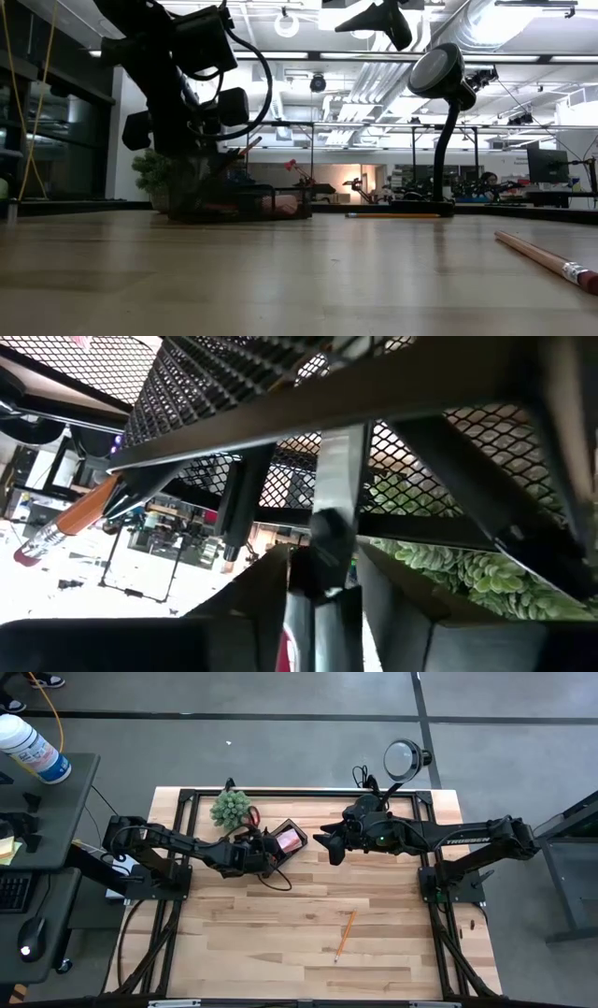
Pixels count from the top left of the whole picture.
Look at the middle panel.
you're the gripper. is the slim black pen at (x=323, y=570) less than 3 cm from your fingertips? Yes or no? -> Yes.
